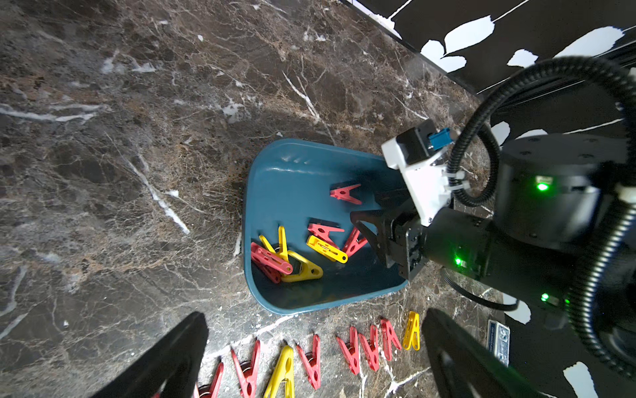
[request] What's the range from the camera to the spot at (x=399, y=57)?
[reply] Roughly 0.461 m
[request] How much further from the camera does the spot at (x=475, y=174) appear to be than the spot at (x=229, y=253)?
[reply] Roughly 0.321 m
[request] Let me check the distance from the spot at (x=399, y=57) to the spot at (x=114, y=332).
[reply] Roughly 0.583 m
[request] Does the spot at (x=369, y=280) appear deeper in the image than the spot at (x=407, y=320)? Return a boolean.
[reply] False
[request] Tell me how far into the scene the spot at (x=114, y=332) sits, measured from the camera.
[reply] Roughly 0.198 m
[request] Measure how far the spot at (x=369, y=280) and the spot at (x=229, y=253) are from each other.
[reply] Roughly 0.186 m
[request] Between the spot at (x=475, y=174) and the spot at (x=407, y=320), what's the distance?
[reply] Roughly 0.403 m
